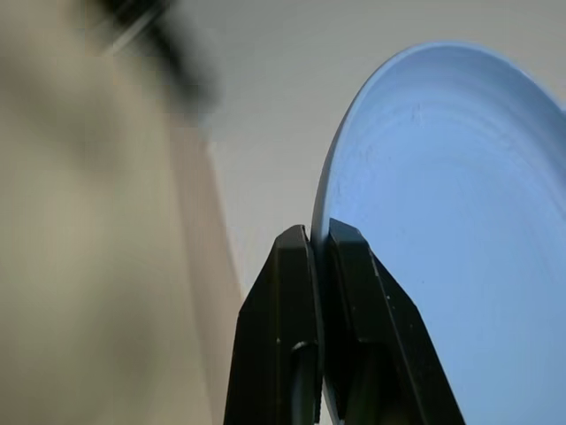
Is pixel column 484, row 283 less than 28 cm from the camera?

Yes

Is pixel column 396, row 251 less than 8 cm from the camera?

No

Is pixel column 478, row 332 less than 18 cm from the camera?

Yes

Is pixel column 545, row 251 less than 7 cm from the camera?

No

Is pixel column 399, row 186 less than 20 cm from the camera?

Yes

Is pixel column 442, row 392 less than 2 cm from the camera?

No

